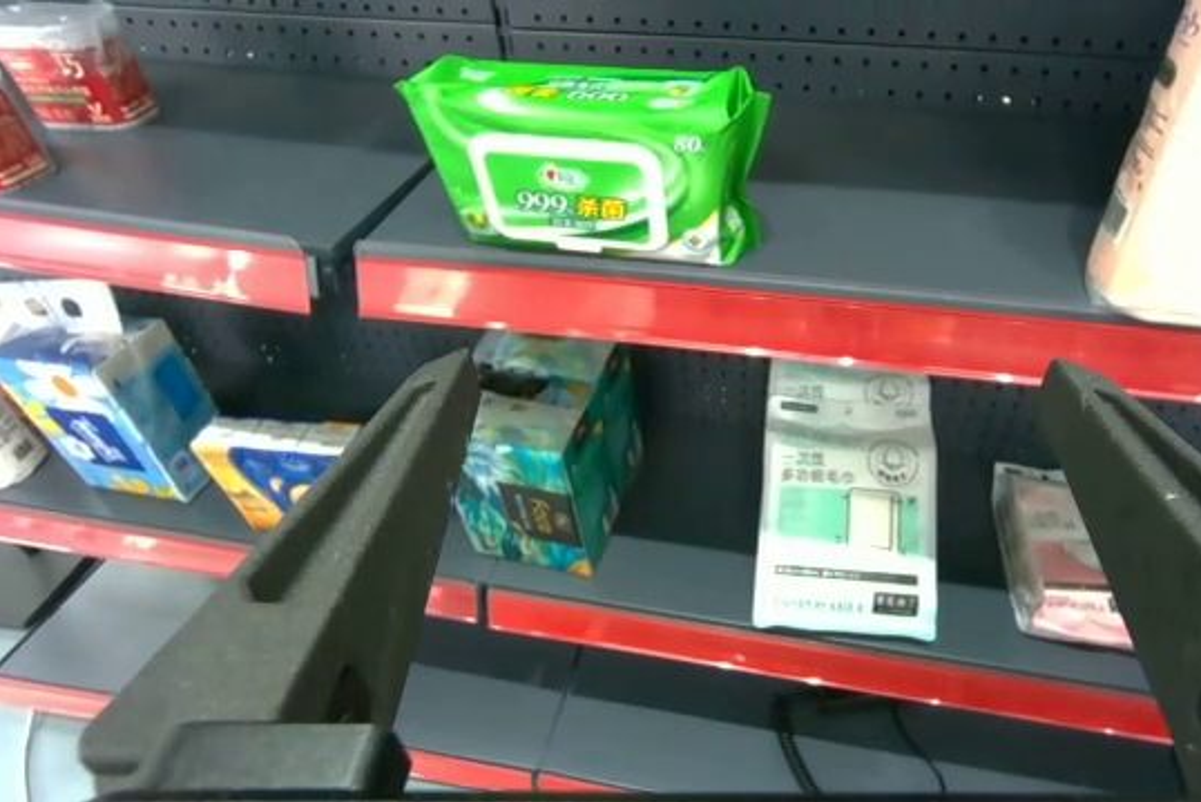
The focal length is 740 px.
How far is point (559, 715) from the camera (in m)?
0.932
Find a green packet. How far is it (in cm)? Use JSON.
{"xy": [592, 157], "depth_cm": 39.2}
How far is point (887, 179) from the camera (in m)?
0.532
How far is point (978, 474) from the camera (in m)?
0.802
